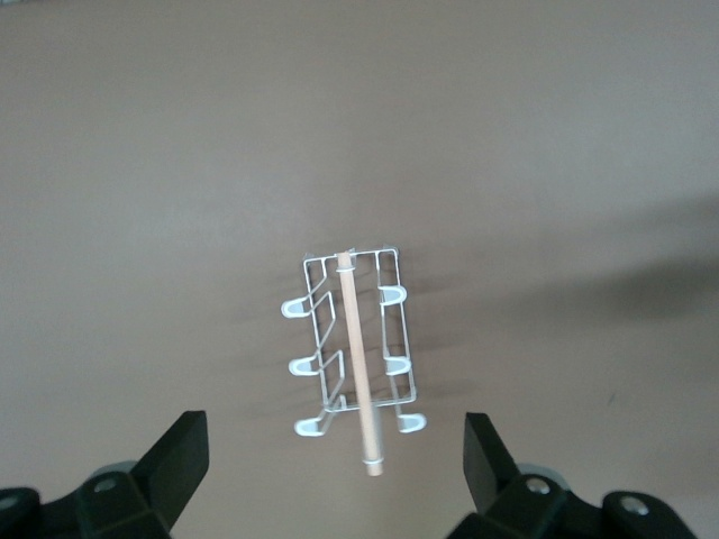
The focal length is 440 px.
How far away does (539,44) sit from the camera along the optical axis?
1.948 feet

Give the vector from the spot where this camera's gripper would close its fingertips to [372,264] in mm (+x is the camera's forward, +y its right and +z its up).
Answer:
(463, 24, 76)

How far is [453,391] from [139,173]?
0.555 m

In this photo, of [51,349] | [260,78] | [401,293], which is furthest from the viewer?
[51,349]

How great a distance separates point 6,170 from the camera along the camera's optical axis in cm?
61.6

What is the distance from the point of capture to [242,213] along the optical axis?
62.3cm

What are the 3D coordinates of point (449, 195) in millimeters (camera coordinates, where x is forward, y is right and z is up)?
(618, 123, 111)

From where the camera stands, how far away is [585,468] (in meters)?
0.664

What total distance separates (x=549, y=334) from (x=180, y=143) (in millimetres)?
600

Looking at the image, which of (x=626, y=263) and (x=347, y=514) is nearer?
(x=626, y=263)

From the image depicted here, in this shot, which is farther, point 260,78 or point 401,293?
point 260,78

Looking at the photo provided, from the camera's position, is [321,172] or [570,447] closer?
[321,172]

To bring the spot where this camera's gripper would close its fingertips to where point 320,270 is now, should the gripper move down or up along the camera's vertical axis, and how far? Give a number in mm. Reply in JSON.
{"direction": "up", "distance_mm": 68}

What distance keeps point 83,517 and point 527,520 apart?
9.7 cm

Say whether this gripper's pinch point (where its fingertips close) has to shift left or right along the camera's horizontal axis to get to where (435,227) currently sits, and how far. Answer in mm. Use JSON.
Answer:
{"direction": "right", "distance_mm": 114}

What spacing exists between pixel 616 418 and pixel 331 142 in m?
0.590

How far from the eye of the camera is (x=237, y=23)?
593 millimetres

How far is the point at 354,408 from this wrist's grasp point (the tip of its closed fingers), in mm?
503

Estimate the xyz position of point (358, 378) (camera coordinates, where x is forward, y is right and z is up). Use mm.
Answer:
(465, -4, -112)

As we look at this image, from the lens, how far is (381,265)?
62.6 cm

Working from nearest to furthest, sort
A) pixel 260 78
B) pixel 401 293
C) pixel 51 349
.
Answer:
1. pixel 401 293
2. pixel 260 78
3. pixel 51 349

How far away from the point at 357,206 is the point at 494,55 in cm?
28.0

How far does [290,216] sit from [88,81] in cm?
33.7

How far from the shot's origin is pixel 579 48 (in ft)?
1.948

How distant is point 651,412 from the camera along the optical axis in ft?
2.142

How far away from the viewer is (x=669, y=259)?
2.054 ft

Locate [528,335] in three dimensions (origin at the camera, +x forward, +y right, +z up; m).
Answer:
(0.640, 0.244, -0.090)
